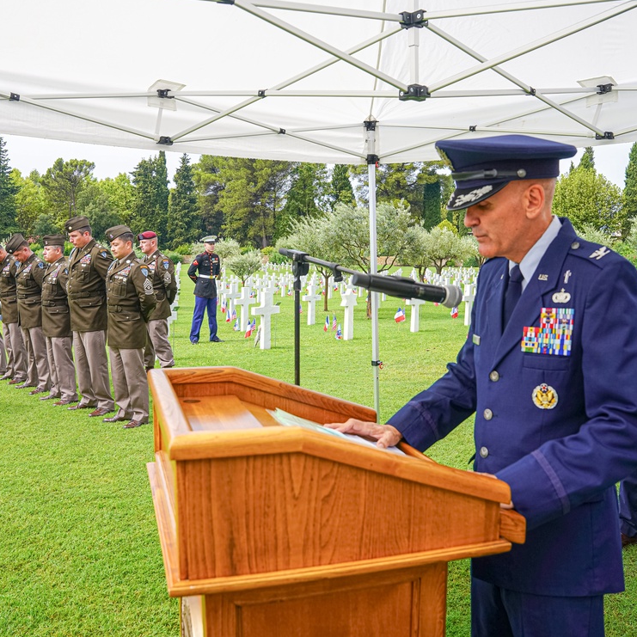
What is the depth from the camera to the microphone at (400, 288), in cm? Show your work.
Edge pixels: (352, 279), (461, 298)
Actual size across the line of sight ≈ 28.8 cm
Size in the image = √((461 - 352)² + (298 - 279)²) = 111 px
Focal length ≈ 560 px
Depth = focal length · actual size / size in the image = 560 · 28.8 / 111 = 145.3 cm
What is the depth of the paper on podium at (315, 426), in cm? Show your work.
Edge pixels: (268, 410), (403, 455)
Actual size across the line of sight ≈ 35.4 cm
Size in the image = √((403 - 268)² + (455 - 410)²) = 142 px
Depth = focal length · actual size / size in the image = 560 · 35.4 / 142 = 139.6 cm
